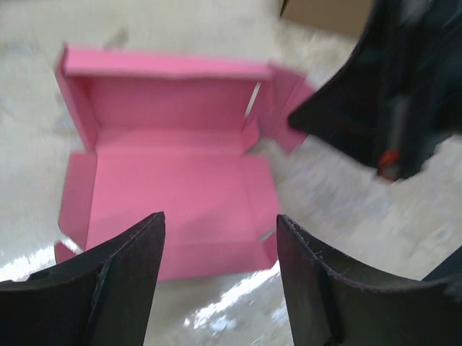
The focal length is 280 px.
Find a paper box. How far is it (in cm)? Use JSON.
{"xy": [167, 124], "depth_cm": 22.9}
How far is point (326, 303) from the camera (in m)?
0.073
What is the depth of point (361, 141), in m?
0.177
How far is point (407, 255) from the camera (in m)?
0.271
